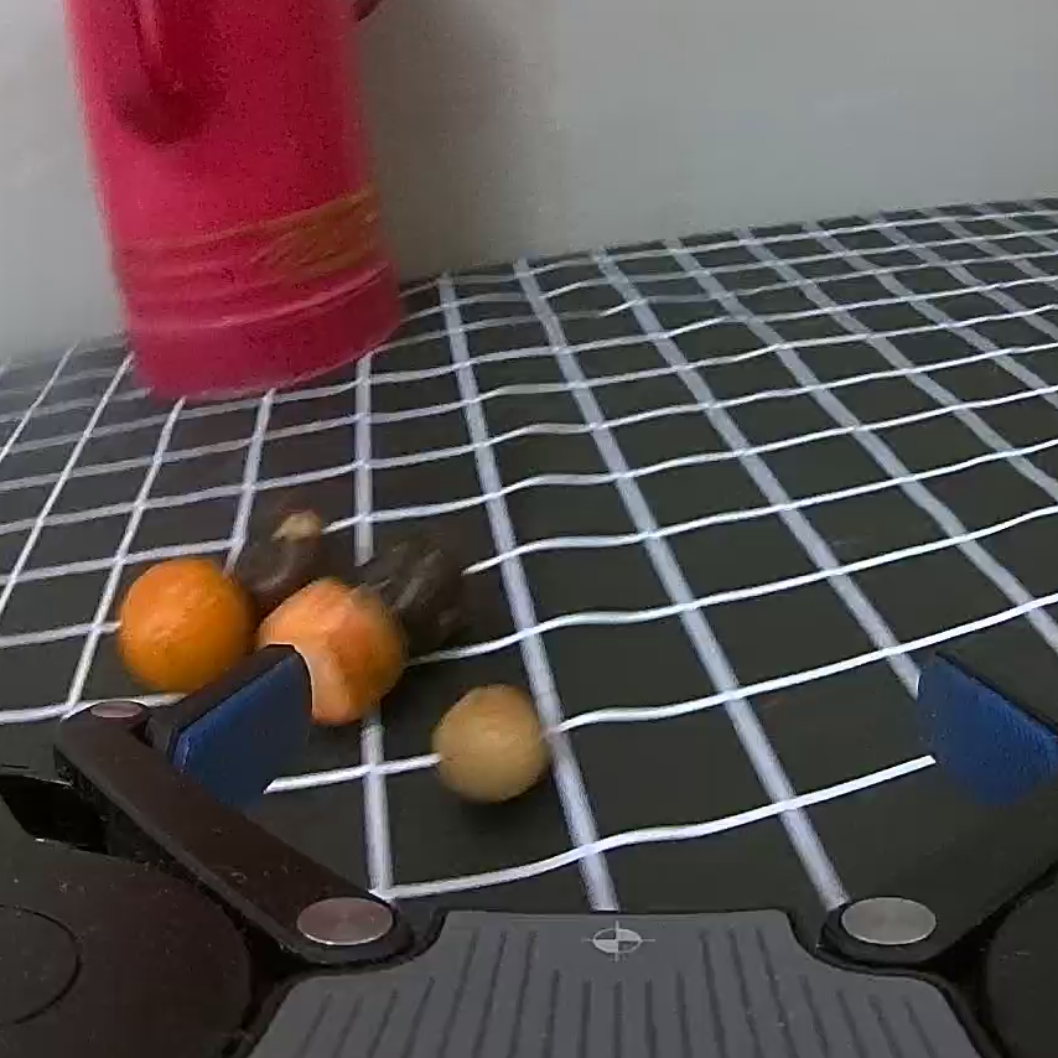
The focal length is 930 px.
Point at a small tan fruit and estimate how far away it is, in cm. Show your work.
Pixel: (492, 741)
Edges: (436, 763), (542, 727)
Size in pixels = √((542 - 436)² + (763 - 727)²) = 112 px
Physical size ≈ 2.4 cm
Depth = focal length × physical size / size in pixels = 930 × 2.4 / 112 = 19.9 cm
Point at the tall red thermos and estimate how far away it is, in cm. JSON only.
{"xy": [223, 72], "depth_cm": 33.9}
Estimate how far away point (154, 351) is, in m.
0.397
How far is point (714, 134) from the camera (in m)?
0.552
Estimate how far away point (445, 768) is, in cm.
18.8
